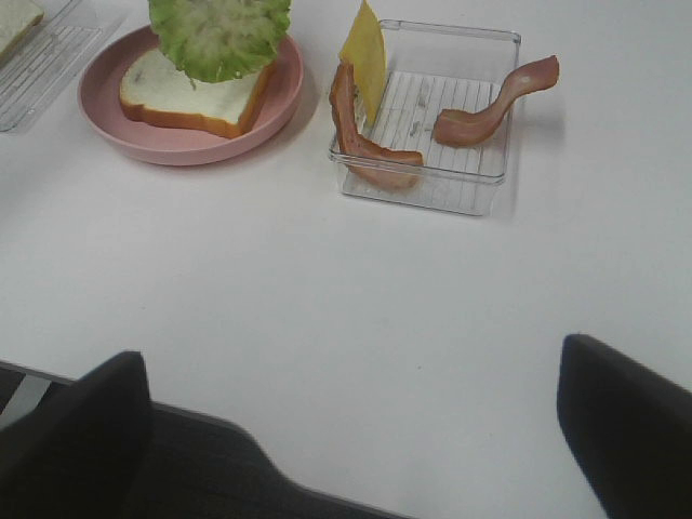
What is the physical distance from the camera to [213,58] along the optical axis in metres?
0.434

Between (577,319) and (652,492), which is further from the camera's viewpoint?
(577,319)

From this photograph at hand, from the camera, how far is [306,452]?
0.318 metres

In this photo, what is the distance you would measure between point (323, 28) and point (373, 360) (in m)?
0.379

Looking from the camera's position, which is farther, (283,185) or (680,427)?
(283,185)

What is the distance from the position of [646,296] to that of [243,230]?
11.48 inches

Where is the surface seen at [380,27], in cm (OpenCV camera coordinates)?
(3.0, -18.7, 47.9)

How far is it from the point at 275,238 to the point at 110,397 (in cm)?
31.5

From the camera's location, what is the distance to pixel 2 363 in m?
0.363

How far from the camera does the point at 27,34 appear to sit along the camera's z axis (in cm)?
58.3

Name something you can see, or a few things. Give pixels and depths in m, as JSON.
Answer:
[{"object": "plate", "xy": [107, 134], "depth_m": 0.448}]

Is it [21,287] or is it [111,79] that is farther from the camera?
[111,79]

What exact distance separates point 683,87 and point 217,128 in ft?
1.389

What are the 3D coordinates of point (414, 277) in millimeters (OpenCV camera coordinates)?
(49, 27, 388)

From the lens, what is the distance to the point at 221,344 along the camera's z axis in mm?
362

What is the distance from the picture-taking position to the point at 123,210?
1.435 feet

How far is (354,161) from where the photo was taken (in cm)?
40.0

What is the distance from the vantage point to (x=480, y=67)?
516 mm
